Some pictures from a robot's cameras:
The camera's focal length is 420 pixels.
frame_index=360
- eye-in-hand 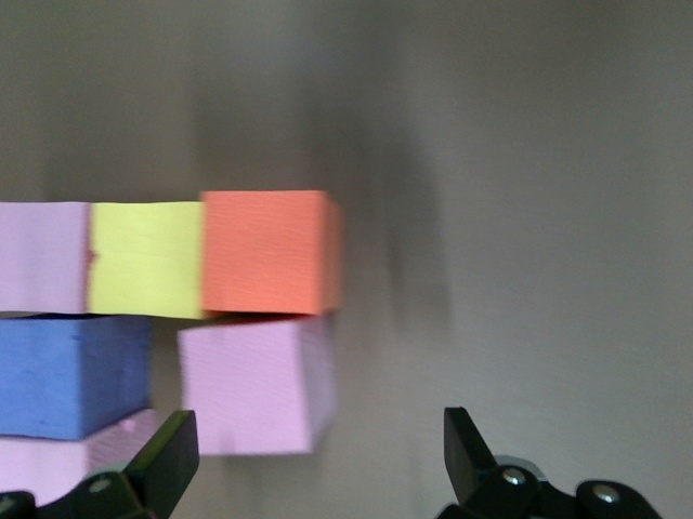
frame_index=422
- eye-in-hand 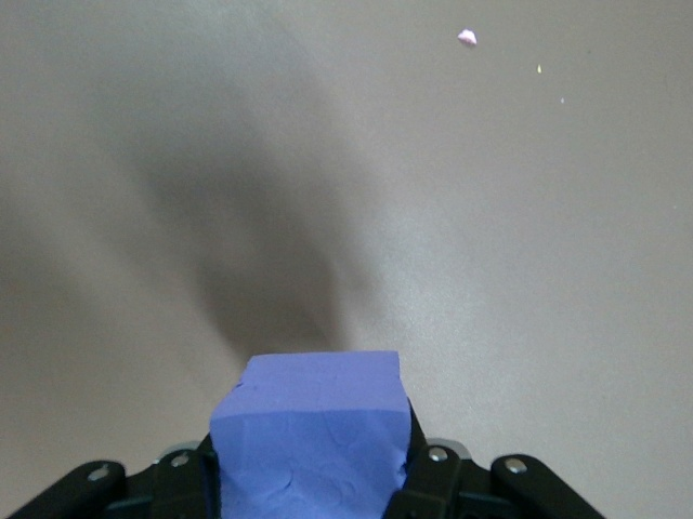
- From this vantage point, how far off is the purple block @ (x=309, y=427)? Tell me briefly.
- Around 0.128 meters.
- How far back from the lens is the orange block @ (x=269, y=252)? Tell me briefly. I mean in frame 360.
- About 0.203 meters from the camera.
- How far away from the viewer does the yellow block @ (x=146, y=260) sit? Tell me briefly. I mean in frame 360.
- Approximately 0.213 meters.
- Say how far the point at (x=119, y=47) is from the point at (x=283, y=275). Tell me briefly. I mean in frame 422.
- It comes to 0.161 meters.
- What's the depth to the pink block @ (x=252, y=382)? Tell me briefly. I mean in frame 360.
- The depth is 0.191 meters.
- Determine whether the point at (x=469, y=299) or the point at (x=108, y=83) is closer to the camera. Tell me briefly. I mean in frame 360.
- The point at (x=469, y=299) is nearer.
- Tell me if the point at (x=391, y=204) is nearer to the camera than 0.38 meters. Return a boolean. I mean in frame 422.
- True
